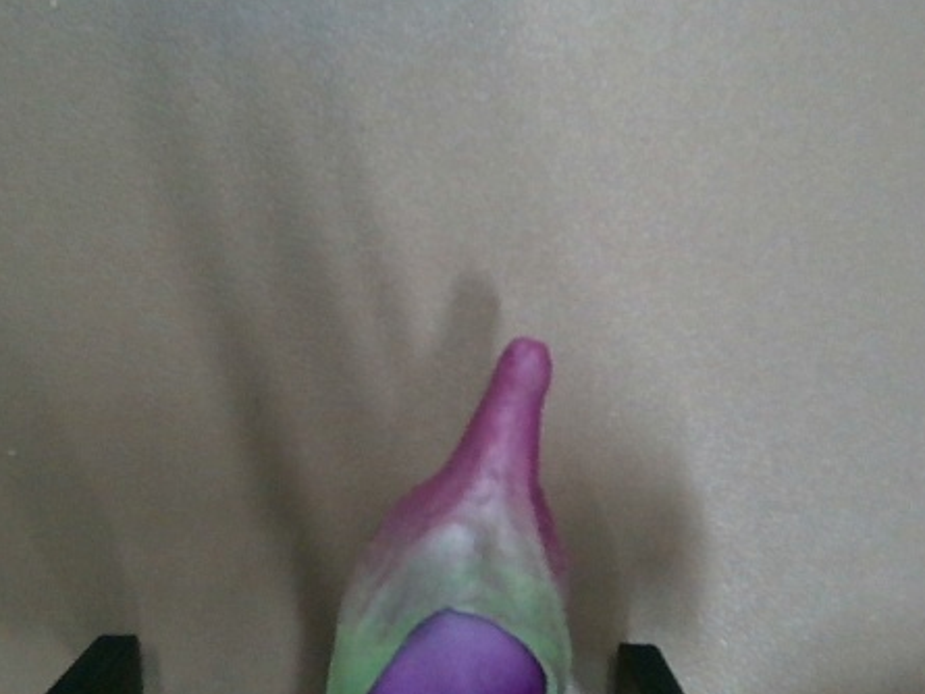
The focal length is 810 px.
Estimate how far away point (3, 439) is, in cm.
14.7
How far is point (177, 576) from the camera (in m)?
0.150
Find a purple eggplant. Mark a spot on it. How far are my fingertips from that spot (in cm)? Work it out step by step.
Where the fingertips would meet: pixel (380, 689), depth: about 16.4 cm
Purple eggplant: pixel (454, 647), depth: about 11.3 cm
Forward = object depth - fingertip depth = 11.3 - 16.4 = -5.1 cm
Right of the fingertips: about 1.4 cm
Down from the fingertips: about -2.5 cm
Distance = sqrt(forward^2 + right^2 + down^2) = sqrt((-5.1)^2 + 1.4^2 + (-2.5)^2) = 5.8 cm
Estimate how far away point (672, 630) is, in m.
0.150
